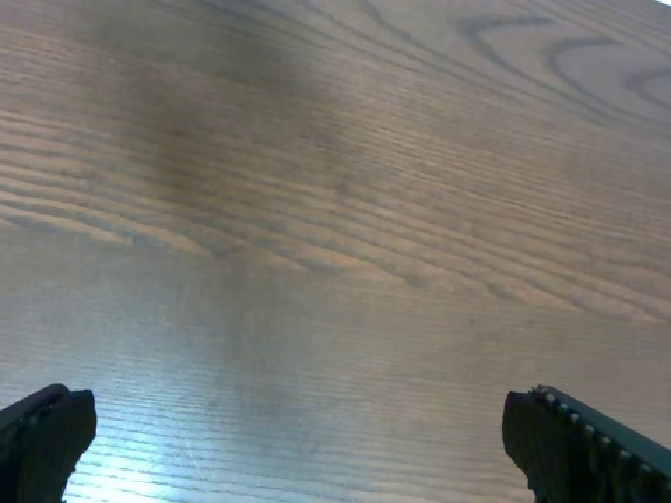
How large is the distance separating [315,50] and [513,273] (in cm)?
26.4

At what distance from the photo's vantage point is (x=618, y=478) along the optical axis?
0.072 m

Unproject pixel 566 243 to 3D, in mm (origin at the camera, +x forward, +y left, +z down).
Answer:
(447, -219, -7)

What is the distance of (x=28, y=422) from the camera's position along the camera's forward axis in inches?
2.94

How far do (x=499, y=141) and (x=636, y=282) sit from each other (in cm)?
20.0

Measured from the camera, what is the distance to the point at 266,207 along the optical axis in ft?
1.170

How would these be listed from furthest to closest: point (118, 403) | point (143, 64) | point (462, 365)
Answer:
point (462, 365) > point (143, 64) > point (118, 403)

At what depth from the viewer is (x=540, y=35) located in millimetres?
465

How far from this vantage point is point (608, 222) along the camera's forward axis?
1.530 feet

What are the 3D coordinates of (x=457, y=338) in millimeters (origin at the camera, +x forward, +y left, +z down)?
(398, -104, 75)

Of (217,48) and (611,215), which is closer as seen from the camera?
(217,48)

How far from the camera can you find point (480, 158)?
426mm

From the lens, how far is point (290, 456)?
1.125ft

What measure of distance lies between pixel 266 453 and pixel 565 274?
316 millimetres

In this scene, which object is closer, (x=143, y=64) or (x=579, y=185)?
(x=143, y=64)

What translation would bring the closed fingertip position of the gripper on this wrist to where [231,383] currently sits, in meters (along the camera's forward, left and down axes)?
(0.239, 0.070, 0.065)

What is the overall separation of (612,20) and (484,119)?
20.8cm

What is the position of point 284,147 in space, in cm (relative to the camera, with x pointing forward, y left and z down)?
(36.7, 4.2, -8.4)

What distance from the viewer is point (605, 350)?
44.8 centimetres

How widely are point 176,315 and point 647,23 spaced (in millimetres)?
573

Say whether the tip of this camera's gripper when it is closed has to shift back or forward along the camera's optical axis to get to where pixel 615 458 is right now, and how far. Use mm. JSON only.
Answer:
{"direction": "back", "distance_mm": 22}

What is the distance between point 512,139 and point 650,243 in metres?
0.186

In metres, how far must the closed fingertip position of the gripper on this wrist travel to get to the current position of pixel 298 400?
0.268

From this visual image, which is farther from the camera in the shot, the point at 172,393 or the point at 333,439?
the point at 333,439

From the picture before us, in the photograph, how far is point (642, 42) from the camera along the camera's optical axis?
0.509 m

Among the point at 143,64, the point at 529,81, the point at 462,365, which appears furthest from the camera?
the point at 529,81

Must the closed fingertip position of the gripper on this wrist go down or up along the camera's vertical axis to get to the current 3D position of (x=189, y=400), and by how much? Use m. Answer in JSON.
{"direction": "down", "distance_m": 0.075}
